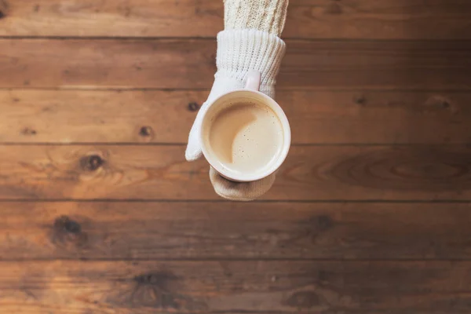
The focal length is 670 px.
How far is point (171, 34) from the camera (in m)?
1.04
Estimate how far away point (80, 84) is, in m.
1.03
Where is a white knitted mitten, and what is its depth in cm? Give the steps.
Position in the image: (231, 79)
Edge pixels: (223, 195), (250, 29)
Size in the image = sqrt((250 - 223)^2 + (195 - 29)^2) = 168 px
Real size: about 19.9 cm
Depth = focal length * real size / size in the image = 670 * 19.9 / 168 = 79.4 cm
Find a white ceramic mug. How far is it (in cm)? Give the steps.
Position in the image: (250, 98)
Edge pixels: (242, 181), (250, 72)
Size in the image = sqrt((250 - 242)^2 + (181 - 72)^2) = 109 px
Real size: about 11.9 cm
Depth = focal length * real size / size in the image = 670 * 11.9 / 109 = 73.1 cm
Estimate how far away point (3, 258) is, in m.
1.01
